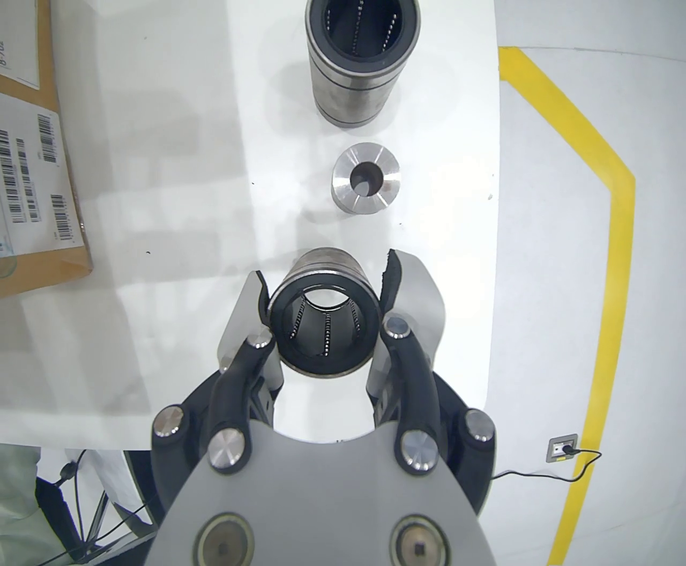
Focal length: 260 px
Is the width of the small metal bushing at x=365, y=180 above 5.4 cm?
no
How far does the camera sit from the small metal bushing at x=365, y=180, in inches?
5.6
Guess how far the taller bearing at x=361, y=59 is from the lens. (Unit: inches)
4.3
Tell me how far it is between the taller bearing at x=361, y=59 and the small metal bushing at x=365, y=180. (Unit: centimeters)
5.5
